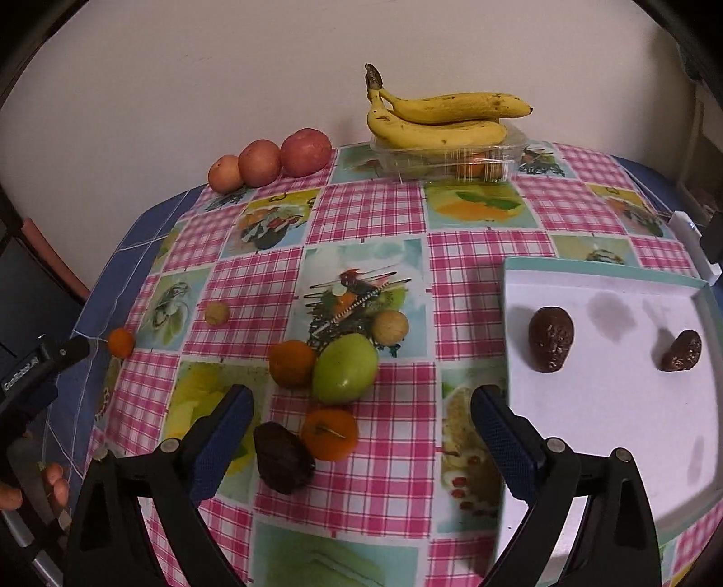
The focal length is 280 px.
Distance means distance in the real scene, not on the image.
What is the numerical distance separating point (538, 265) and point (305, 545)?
0.265 meters

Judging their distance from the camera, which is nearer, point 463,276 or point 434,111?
point 463,276

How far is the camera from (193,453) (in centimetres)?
6.3

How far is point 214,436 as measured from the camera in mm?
73

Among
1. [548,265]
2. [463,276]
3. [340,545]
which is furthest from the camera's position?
[463,276]

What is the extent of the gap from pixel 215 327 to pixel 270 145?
29.3 centimetres

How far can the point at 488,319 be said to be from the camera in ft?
0.645

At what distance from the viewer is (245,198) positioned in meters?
0.384

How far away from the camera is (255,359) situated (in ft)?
0.730

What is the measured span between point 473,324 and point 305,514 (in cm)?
18.4

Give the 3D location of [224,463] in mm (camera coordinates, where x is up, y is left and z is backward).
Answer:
(-53, 46, -76)

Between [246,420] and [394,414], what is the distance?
10.7 centimetres

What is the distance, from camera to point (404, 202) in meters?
0.283

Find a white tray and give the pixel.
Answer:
(601,424)

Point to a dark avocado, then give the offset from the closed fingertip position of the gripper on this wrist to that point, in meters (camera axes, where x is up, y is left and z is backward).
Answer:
(282, 458), offset (-0.052, 0.047, -0.015)

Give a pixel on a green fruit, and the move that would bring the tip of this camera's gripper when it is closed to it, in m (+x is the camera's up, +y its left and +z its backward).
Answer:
(345, 367), offset (0.001, 0.010, -0.036)

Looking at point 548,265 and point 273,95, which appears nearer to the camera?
point 548,265

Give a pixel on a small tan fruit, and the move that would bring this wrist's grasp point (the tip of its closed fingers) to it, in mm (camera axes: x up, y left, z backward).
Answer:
(391, 326), offset (25, -20, -60)

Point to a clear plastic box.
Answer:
(448,162)

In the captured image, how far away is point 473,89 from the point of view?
0.969 feet

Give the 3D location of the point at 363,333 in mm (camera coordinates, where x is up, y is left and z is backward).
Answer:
(-18, -3, -214)

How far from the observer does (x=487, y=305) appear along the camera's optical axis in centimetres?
20.2

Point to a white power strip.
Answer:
(692, 243)
